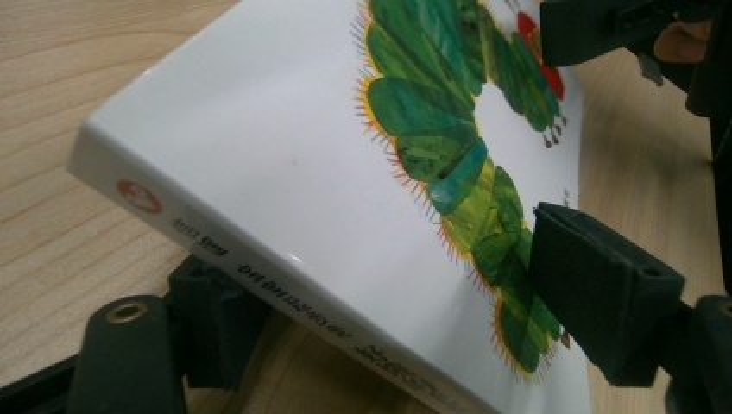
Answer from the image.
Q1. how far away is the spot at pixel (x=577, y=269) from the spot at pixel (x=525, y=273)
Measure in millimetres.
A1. ~21 millimetres

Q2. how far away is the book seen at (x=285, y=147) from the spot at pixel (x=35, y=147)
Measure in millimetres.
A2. ~83 millimetres

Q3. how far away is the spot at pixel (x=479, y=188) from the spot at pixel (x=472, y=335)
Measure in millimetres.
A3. ~38 millimetres

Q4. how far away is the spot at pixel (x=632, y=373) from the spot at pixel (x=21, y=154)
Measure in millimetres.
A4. ~150 millimetres

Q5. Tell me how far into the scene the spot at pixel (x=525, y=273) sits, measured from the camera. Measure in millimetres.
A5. Depth: 99 millimetres.

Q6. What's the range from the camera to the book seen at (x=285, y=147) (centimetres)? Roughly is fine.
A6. Maybe 6 centimetres.

